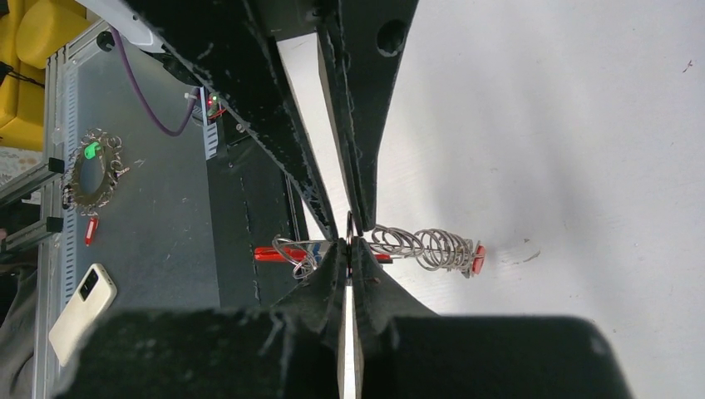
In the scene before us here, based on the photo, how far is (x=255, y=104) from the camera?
9.2 cm

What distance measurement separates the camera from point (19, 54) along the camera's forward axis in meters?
1.974

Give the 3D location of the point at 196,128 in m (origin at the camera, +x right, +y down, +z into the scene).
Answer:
(-0.250, -0.119, 0.573)

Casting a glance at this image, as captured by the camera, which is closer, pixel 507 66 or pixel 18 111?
pixel 507 66

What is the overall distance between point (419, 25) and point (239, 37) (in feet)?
1.372

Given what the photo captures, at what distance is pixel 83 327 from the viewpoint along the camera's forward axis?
599mm

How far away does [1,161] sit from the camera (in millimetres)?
1959

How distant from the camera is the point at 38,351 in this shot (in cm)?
65.3

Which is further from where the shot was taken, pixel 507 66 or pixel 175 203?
pixel 175 203

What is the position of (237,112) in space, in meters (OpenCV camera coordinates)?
(-0.030, -0.023, 0.092)

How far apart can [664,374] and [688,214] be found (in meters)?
0.133

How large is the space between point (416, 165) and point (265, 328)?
0.388 metres

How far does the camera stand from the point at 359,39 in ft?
0.279

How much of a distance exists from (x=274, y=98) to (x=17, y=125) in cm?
258.4

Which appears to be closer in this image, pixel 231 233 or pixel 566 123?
pixel 566 123

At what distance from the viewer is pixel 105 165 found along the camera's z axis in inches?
25.74

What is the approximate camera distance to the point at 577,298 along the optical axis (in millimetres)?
322
